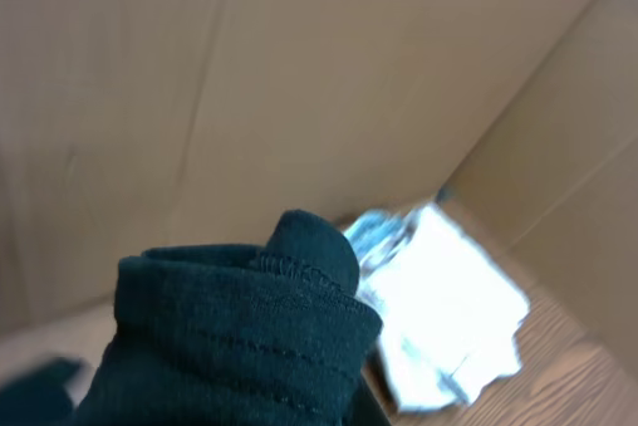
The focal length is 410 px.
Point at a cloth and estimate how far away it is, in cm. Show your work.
Position in the image: (450, 304)
Endpoints: (412, 212), (476, 397)
Span in the image = sqrt((476 - 412)^2 + (397 - 212)^2) = 196 px
Real span ≈ 29.5 cm
Distance from the camera = focal length * real span / span in the image = 410 * 29.5 / 196 = 61.7 cm
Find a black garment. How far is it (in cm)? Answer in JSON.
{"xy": [237, 348], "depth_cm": 7.0}
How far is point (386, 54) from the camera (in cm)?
43.9
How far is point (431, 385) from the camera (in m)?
0.52
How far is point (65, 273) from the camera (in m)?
0.41
